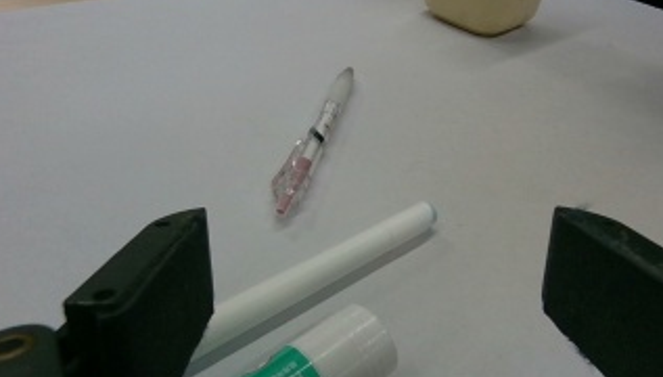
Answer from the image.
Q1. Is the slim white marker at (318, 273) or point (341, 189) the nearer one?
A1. The slim white marker at (318, 273) is nearer the lens.

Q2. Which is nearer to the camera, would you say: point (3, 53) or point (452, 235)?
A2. It's point (452, 235).

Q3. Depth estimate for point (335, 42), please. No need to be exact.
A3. Around 35 centimeters.

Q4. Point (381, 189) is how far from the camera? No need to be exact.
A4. Roughly 22 centimeters from the viewpoint.

